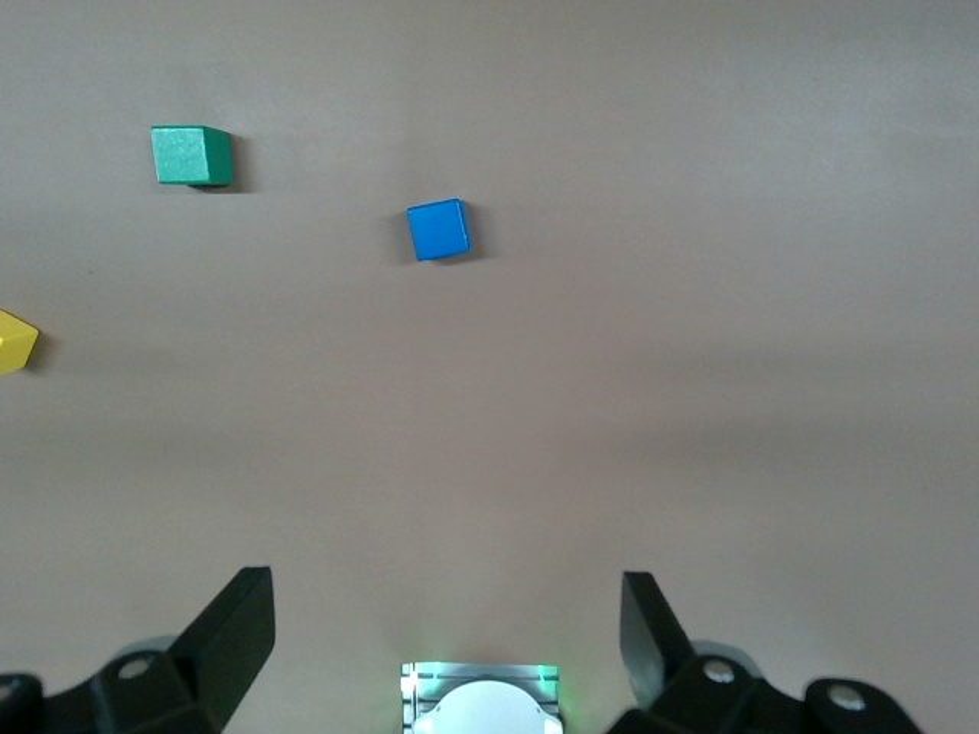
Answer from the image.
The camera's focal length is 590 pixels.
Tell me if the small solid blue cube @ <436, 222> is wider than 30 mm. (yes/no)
Yes.

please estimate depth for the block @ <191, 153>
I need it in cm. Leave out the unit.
52.7

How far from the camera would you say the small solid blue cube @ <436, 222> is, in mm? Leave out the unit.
547

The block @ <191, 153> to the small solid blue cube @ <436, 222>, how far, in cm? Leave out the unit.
22.6

